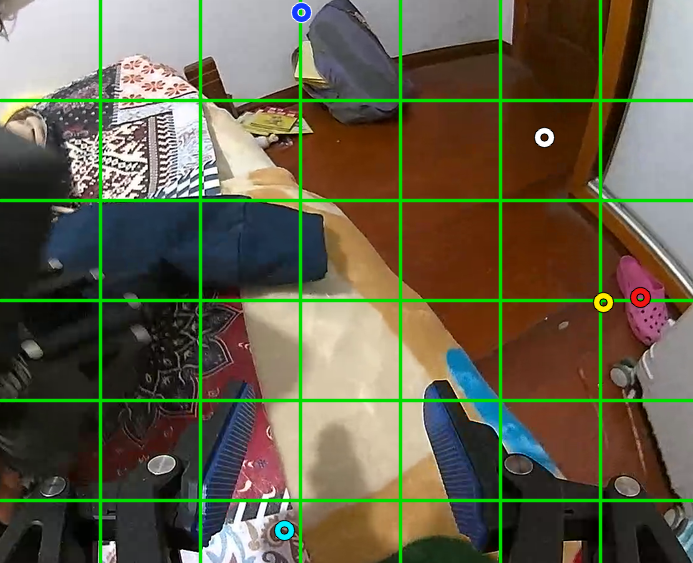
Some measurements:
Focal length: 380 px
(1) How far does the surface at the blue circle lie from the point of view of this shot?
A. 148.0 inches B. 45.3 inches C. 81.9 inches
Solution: B
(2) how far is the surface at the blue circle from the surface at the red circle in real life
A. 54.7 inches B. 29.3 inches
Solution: A
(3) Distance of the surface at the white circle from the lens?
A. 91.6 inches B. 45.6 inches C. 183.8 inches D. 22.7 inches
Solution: B
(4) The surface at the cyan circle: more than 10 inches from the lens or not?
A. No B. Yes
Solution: A
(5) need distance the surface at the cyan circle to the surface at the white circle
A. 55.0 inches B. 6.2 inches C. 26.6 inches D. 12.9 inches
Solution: A
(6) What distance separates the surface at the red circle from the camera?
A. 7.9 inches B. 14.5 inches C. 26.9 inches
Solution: C
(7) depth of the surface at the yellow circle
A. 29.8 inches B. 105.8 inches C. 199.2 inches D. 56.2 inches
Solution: A
